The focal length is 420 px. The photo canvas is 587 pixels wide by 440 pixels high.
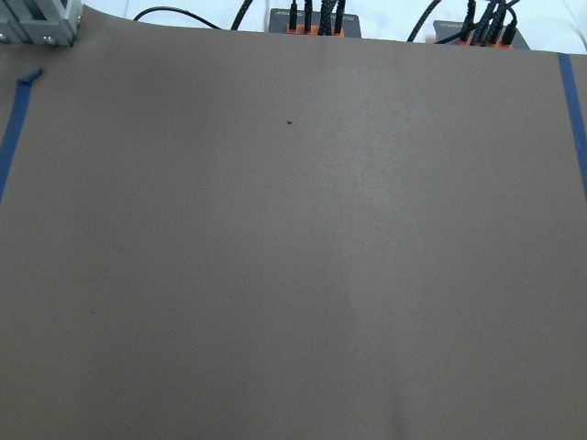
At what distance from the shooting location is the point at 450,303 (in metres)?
0.27

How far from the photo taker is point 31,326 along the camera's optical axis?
9.59 inches

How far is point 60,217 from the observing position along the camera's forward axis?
26.6cm

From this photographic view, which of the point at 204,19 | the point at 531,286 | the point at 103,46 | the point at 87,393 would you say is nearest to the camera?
the point at 87,393

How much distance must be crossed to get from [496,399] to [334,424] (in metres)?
0.10

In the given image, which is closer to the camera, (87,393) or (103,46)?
(87,393)

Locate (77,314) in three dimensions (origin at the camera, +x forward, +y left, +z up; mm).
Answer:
(248, 127, -56)

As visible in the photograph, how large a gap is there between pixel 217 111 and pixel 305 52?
0.08 meters

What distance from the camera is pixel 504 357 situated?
10.09 inches

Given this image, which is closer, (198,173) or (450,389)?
(450,389)

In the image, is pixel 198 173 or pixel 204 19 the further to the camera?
pixel 204 19

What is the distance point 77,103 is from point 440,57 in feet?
0.89

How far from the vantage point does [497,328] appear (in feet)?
0.86

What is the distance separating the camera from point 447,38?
426 millimetres

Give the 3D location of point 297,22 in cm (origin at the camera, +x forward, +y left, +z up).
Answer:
(42.0, -0.3, 19.5)

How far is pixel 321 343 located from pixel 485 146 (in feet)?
0.60

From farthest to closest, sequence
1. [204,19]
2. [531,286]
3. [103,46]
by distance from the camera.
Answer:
[204,19], [103,46], [531,286]

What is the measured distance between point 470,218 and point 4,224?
0.30 metres

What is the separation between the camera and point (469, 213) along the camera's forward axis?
28.7cm

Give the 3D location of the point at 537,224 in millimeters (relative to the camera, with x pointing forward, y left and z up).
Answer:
(287, -165, -4)

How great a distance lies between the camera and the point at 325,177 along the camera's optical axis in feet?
0.95

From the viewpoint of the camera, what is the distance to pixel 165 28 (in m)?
0.32

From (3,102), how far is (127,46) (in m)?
0.09
